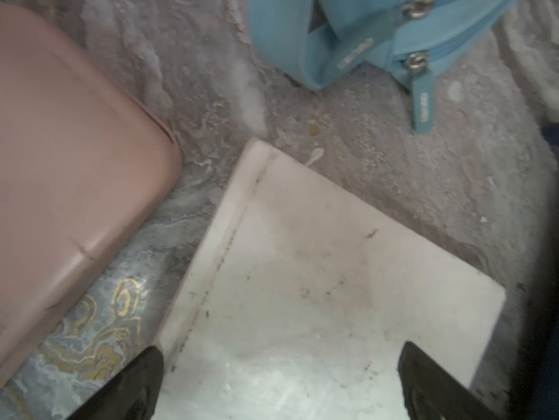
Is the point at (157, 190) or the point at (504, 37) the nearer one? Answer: The point at (157, 190)
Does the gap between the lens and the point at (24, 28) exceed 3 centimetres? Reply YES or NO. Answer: YES
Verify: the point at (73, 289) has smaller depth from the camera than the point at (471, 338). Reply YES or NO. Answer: YES
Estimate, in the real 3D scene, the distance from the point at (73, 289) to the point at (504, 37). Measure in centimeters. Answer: 23.6 centimetres
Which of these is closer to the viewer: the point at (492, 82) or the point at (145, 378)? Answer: The point at (145, 378)
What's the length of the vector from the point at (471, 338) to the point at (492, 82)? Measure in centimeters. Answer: 13.1 centimetres
